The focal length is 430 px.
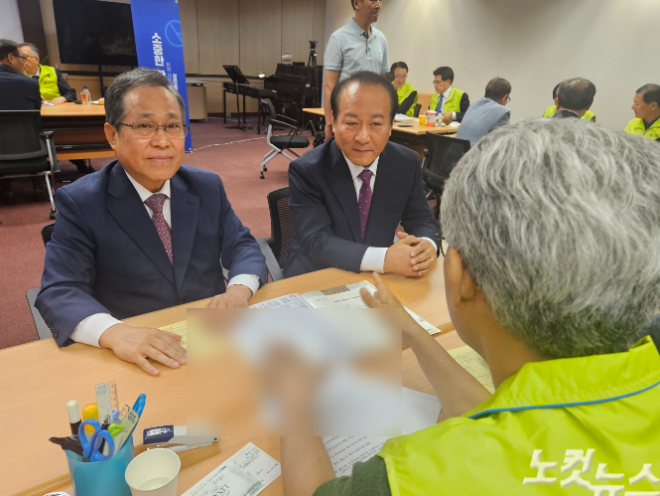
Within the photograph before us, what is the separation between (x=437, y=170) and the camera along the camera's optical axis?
458 cm

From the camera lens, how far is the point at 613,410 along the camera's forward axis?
0.53m

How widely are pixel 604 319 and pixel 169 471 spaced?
709mm

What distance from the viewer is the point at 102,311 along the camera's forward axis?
119 centimetres

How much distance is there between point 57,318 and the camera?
115cm

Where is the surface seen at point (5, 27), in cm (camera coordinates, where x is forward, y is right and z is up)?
(778, -588, 399)

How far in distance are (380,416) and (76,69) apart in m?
10.3

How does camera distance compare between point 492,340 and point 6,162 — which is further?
point 6,162

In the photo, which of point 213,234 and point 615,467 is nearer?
point 615,467

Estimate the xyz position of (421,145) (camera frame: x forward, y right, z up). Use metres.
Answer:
(6.01, 1.26, 1.41)

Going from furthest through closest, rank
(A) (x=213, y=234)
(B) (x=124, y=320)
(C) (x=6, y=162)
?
(C) (x=6, y=162) > (A) (x=213, y=234) > (B) (x=124, y=320)

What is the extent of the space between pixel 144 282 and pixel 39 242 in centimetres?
304

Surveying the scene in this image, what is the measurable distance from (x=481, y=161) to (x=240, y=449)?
71 centimetres

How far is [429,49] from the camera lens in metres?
8.66

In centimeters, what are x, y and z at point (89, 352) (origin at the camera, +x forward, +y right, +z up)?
(111, -62, -27)

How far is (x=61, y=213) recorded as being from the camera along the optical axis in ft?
4.39

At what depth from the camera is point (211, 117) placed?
10.9 meters

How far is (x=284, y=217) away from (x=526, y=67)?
6.51 metres

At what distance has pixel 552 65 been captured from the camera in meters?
6.62

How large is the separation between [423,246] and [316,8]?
11293 millimetres

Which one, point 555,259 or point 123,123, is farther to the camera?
point 123,123

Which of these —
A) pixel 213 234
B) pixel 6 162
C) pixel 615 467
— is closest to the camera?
pixel 615 467

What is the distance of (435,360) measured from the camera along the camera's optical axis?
0.98 metres
